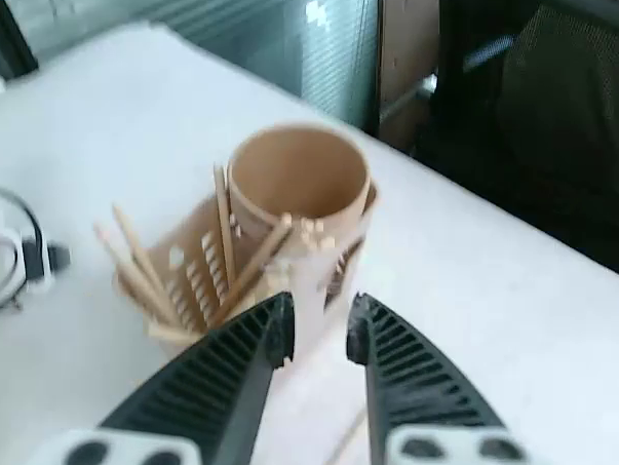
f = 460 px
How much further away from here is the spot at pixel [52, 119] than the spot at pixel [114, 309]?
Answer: That's about 141 millimetres.
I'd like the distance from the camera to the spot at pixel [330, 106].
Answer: About 1215 millimetres.
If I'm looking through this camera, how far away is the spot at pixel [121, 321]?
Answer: Approximately 432 millimetres.
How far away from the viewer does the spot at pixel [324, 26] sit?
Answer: Approximately 1035 millimetres.
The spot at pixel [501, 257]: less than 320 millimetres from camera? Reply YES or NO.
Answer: NO
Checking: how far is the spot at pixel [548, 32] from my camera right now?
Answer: Depth: 589 millimetres.
